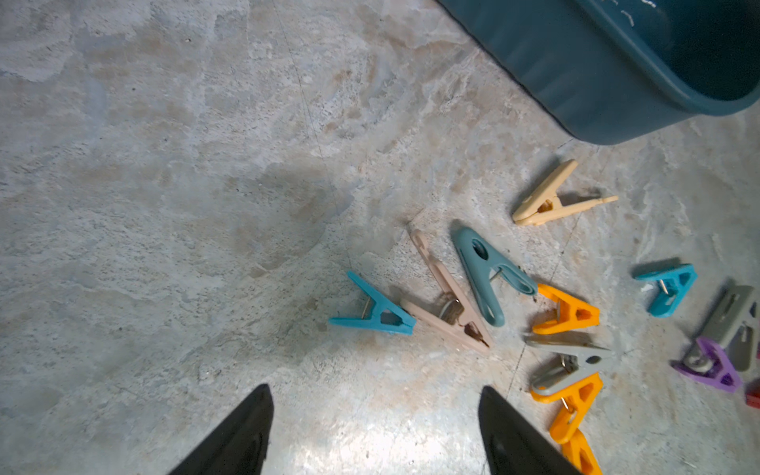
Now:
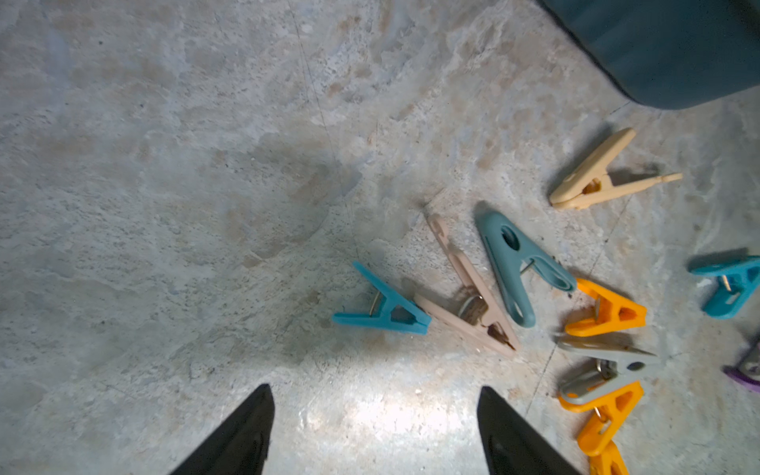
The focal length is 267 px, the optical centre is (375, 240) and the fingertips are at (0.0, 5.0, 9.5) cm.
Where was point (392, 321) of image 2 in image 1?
[382, 323]
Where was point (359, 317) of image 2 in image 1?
[353, 320]
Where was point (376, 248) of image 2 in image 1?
[366, 260]
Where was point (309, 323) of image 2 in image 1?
[308, 327]
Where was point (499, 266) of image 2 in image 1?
[472, 274]
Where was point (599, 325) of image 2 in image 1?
[559, 324]
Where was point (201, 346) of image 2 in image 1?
[210, 350]
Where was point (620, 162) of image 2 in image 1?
[569, 187]
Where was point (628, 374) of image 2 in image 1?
[587, 367]
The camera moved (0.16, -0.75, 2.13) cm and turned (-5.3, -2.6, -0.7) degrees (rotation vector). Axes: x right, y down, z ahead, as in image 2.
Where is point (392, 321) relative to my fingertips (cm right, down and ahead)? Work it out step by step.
Match in image 1: (382, 323)
Lens distortion: small
Corrected for the turn = (382, 323) rotated by (5.3, 2.6, 0.7) degrees = (393, 297)
Disparity in y = 297 − 321 = -24 px
Pixels from centre = 297 − 240 = 57 px
Depth = (focal length × move down − pixels from centre × move ahead) / disparity = (267 × (-0.75) − 57 × 2.13) / (-24) = (-200.25 − 121.41) / (-24) = -321.66 / (-24) = 13.4 cm
Right of the camera ≈ 0.9 cm
Down from the camera ≈ 3.8 cm
From the fingertips = (right, down, depth) − fingertips = (0.9, 3.8, 13.4) − (0.0, 5.0, 9.5) = (0.9, -1.2, 3.9) cm
Between the fingers? no
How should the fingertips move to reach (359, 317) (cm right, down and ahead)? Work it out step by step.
Match in image 1: (353, 320)
Lens distortion: small
Corrected for the turn = (353, 320) rotated by (5.3, 2.6, 0.7) degrees = (365, 293)
Disparity in y = 293 − 317 = -24 px
Pixels from centre = 293 − 240 = 53 px
Depth = (focal length × move down − pixels from centre × move ahead) / disparity = (267 × (-0.75) − 53 × 2.13) / (-24) = (-200.25 − 112.89) / (-24) = -313.14 / (-24) = 13.0 cm
Right of the camera ≈ -0.8 cm
Down from the camera ≈ 3.5 cm
From the fingertips = (right, down, depth) − fingertips = (-0.8, 3.5, 13.0) − (0.0, 5.0, 9.5) = (-0.8, -1.5, 3.5) cm
Between the fingers? no
